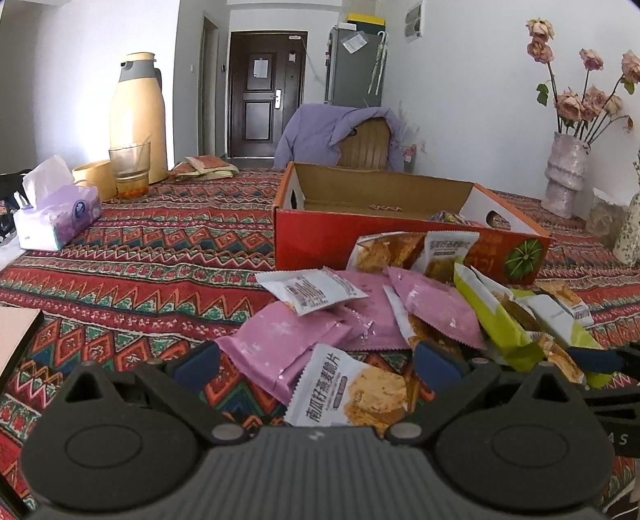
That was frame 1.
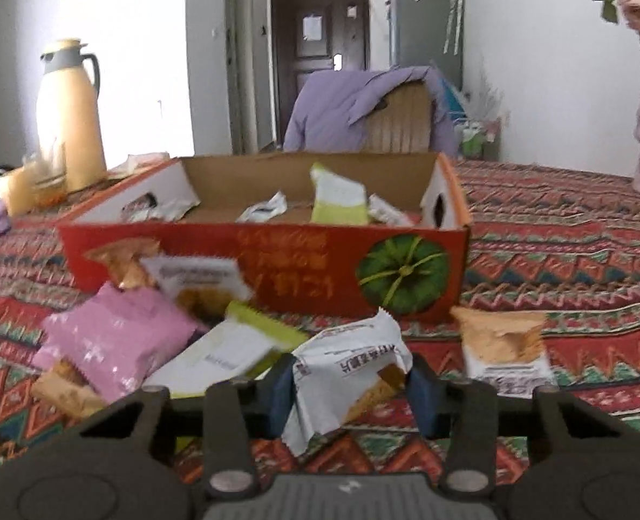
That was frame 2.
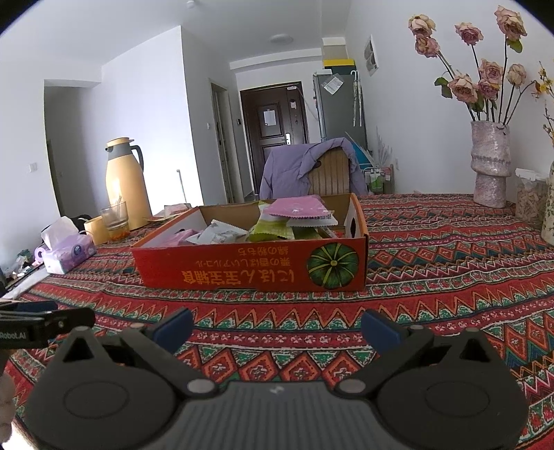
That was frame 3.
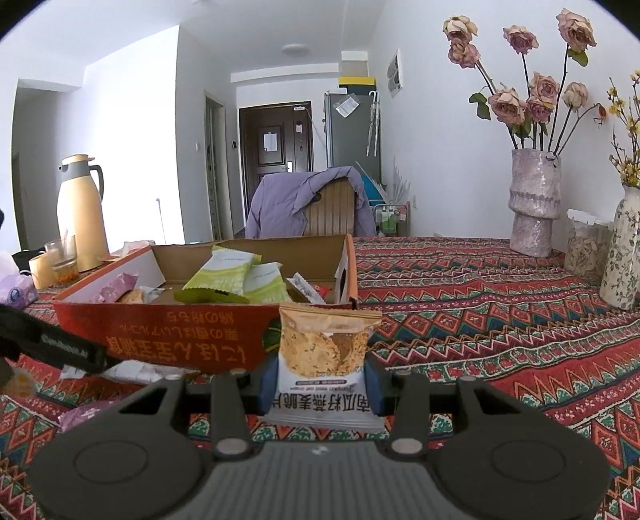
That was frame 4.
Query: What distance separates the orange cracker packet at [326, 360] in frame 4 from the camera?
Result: About 12.9 centimetres.
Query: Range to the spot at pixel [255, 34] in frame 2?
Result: About 384.8 centimetres.
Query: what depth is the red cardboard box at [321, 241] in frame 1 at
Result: About 28.9 centimetres.
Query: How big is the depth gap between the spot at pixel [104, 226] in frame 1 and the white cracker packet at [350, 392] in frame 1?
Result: About 22.0 centimetres.
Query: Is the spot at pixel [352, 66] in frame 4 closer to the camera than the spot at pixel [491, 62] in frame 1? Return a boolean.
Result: False
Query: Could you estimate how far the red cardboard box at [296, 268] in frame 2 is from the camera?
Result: About 26.1 centimetres.
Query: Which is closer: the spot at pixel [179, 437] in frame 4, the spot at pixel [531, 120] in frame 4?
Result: The spot at pixel [179, 437] in frame 4.
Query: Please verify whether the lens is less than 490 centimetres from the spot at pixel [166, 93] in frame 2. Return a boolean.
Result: True
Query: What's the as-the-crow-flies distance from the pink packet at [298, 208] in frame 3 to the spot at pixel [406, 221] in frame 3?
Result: About 30.9 centimetres.
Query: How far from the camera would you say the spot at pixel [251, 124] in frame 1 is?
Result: About 437.8 centimetres.
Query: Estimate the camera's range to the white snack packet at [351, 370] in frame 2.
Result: About 13.1 centimetres.
